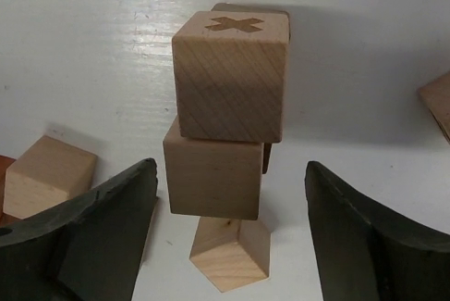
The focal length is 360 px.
Relative to the tower, the turned block at column 229, row 254 in camera depth is farther.
Camera depth of the turned block at column 229, row 254 relative to the tan block at column 213, row 177: farther.
The answer for where the turned block at column 229, row 254 is vertically in the image relative to the tower is down.
